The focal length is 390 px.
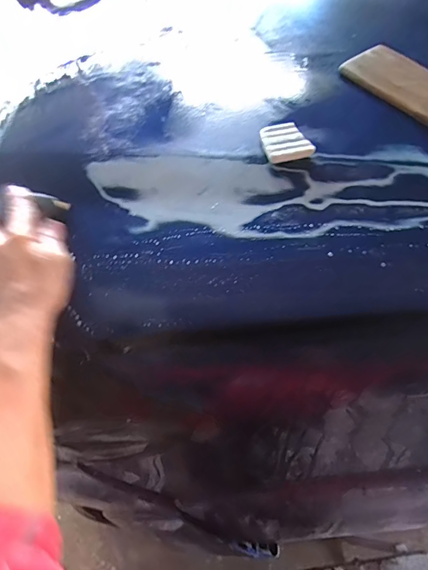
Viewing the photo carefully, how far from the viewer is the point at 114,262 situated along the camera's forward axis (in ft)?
1.39

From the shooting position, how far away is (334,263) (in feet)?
1.32

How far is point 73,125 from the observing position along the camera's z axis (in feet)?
1.70

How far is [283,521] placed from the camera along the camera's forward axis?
1.735 feet

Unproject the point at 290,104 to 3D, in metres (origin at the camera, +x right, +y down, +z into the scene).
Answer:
(0.102, -0.240, 0.512)

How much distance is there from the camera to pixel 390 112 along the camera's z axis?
49.1 cm

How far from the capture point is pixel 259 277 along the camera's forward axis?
39.8 cm

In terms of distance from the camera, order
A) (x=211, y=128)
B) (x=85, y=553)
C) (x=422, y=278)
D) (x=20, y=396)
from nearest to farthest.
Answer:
1. (x=20, y=396)
2. (x=422, y=278)
3. (x=211, y=128)
4. (x=85, y=553)

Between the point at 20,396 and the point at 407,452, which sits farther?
the point at 407,452

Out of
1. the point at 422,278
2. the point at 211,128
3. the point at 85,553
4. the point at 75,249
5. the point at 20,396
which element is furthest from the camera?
the point at 85,553

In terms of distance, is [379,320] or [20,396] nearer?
[20,396]

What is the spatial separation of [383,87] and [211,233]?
1.046ft

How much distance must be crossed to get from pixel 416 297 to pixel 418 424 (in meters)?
0.15

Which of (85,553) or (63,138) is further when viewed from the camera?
(85,553)

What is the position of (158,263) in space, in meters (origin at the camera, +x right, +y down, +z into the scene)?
(-0.061, -0.023, 0.418)

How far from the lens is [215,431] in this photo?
1.415 ft

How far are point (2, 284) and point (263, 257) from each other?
258 mm

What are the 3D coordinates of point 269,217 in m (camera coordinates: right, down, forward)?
(0.062, -0.076, 0.432)

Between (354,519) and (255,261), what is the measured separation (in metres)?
0.39

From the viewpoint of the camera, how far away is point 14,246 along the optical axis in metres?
0.38

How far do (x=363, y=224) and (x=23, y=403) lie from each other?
372 mm

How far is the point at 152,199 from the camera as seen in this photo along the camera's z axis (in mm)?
455

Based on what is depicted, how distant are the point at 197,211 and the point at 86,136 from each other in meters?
0.20
